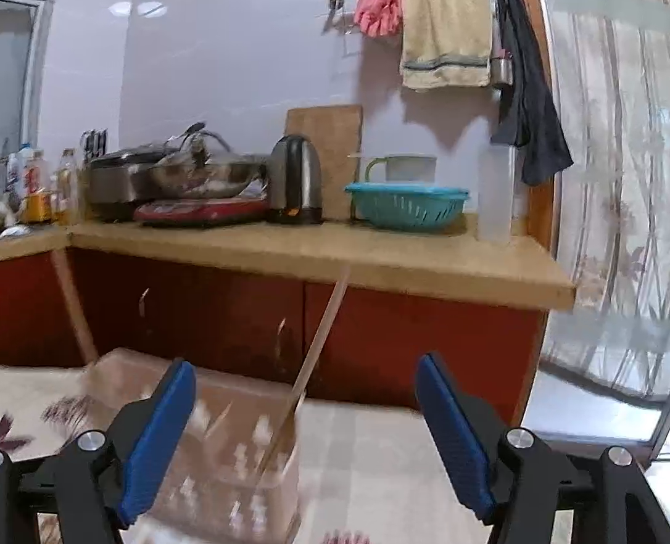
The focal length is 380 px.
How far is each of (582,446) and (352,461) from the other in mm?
1237

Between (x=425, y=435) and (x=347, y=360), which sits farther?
(x=347, y=360)

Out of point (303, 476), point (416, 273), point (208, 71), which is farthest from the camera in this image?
point (208, 71)

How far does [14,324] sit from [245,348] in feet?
2.100

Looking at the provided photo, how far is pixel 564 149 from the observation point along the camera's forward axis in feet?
2.686

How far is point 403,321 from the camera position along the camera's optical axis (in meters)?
0.552

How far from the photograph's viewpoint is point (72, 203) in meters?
0.996

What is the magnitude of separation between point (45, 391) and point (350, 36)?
3.956ft

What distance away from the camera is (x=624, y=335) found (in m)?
1.010

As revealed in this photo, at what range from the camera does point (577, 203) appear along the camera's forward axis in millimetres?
1031

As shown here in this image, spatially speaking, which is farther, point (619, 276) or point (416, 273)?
point (619, 276)

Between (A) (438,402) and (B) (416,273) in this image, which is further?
(B) (416,273)

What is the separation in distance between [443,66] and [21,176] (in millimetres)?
1441

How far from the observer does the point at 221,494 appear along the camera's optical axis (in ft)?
0.777

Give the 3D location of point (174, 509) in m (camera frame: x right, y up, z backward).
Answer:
(-0.133, -0.206, -0.257)

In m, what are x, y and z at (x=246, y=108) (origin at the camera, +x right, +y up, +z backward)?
(-0.302, 0.571, -1.211)

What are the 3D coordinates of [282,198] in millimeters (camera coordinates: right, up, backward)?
(-126, 179, -908)

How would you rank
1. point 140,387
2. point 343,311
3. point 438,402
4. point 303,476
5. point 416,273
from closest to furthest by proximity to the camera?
point 438,402 < point 140,387 < point 303,476 < point 416,273 < point 343,311

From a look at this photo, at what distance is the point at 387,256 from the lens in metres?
0.591

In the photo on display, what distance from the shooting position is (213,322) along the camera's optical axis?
70.2 centimetres

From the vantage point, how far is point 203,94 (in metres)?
1.267

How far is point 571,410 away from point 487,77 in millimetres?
1150

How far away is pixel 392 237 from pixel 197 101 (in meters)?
1.002
